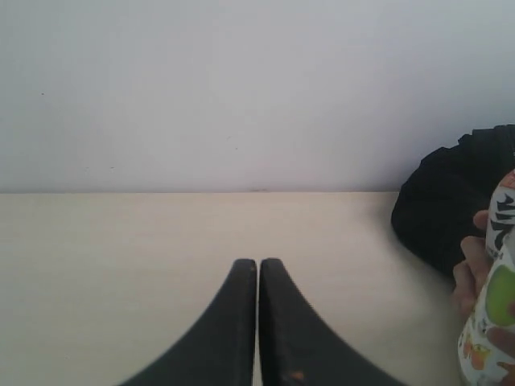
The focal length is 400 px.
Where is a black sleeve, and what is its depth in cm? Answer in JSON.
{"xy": [440, 199], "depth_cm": 56.4}
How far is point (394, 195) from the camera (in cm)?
76.3
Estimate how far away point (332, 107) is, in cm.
68.9
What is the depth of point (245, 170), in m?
0.720
